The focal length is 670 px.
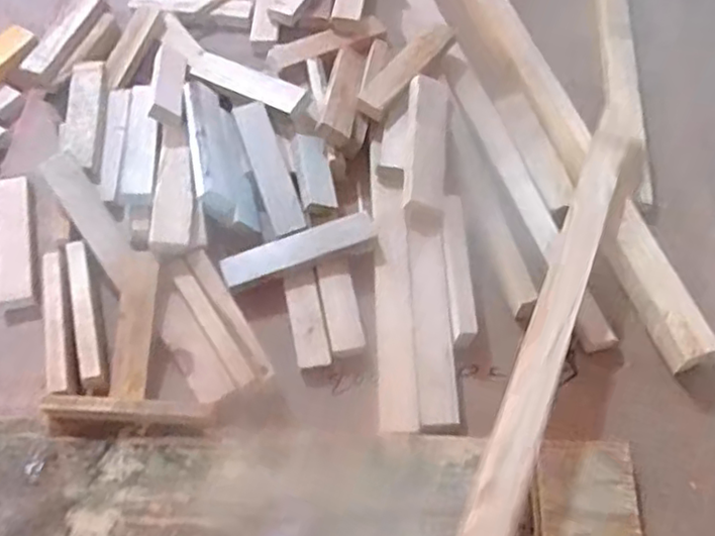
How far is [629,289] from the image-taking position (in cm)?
66.4

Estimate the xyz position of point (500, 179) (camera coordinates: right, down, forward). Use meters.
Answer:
(0.150, -0.092, 0.730)

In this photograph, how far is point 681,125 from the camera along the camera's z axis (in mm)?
779

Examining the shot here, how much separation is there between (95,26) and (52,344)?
445 millimetres

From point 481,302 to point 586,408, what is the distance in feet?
0.466

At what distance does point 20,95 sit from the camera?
818 mm

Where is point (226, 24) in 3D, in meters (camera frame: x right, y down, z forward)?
(-0.173, -0.317, 0.906)

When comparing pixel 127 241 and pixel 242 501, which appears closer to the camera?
pixel 242 501

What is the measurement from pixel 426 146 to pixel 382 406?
0.948 feet

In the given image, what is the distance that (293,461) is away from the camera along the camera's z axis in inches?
23.07

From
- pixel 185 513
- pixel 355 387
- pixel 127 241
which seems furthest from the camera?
pixel 127 241

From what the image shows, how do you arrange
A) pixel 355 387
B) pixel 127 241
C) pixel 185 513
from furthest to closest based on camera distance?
pixel 127 241
pixel 355 387
pixel 185 513

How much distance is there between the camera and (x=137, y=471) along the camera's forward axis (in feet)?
1.898

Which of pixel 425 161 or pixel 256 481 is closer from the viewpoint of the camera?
pixel 256 481

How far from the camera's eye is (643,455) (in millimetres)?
606

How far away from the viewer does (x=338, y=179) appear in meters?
0.752

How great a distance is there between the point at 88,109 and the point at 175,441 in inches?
15.56

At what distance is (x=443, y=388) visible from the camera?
618 mm

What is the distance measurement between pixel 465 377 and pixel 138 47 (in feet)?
1.873

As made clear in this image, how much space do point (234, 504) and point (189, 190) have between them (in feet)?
1.044

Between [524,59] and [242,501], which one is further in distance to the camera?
[524,59]

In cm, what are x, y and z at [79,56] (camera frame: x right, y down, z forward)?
(-34.0, -25.7, 83.0)

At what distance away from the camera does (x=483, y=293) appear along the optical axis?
2.158 ft
